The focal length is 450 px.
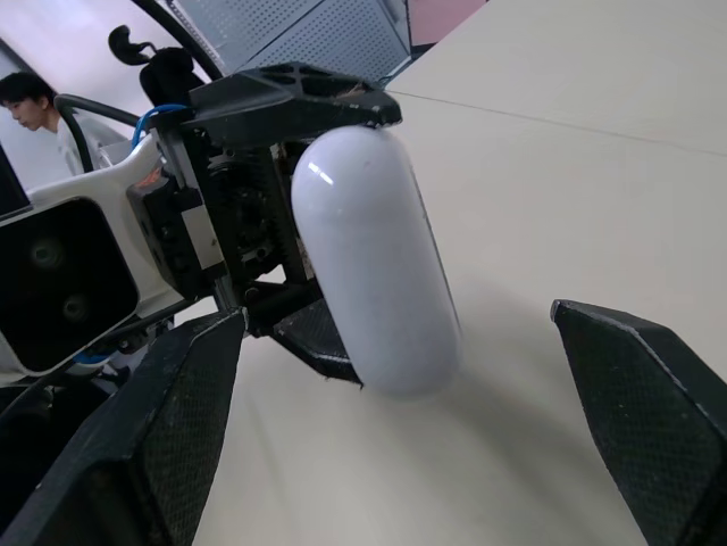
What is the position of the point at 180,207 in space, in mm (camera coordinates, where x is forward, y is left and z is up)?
(142, 61, 21)

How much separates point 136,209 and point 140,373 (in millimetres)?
94

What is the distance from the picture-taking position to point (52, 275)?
13.1 cm

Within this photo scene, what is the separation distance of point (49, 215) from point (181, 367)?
98mm

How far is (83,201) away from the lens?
0.448 feet

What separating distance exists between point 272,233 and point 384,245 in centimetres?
8.0

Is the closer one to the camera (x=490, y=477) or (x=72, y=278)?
(x=72, y=278)

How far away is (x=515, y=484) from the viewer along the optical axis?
0.178 metres

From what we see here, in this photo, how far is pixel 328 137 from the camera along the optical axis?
0.252 ft

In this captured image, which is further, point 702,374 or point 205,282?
point 205,282

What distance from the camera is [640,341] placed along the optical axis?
0.071 meters

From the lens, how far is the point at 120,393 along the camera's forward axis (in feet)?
0.210

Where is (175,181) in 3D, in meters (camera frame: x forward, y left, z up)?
(0.143, 0.063, 0.030)

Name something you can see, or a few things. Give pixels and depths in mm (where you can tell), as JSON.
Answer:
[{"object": "person", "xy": [28, 98]}, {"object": "case", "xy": [369, 249], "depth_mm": 76}]

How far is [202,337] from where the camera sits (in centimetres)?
7.7

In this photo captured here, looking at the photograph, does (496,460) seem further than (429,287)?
Yes

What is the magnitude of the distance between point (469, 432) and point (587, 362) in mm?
134

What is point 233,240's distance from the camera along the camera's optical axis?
0.478 ft
